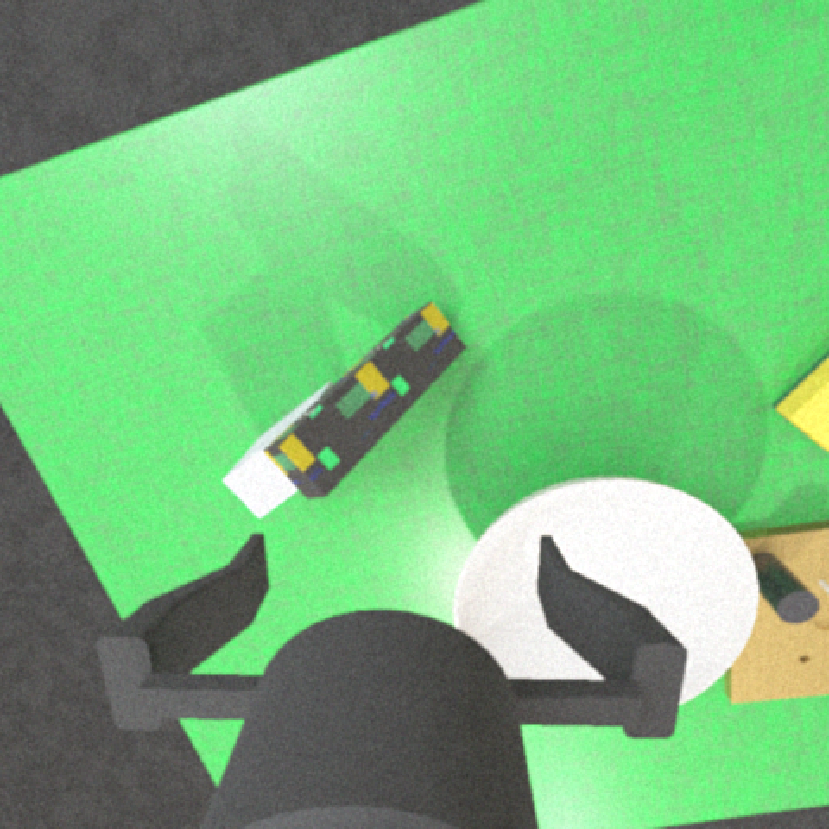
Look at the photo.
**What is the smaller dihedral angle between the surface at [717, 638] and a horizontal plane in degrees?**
65

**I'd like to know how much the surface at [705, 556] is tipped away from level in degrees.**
55

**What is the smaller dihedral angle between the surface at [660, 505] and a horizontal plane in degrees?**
52

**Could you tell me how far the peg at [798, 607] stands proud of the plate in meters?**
0.05

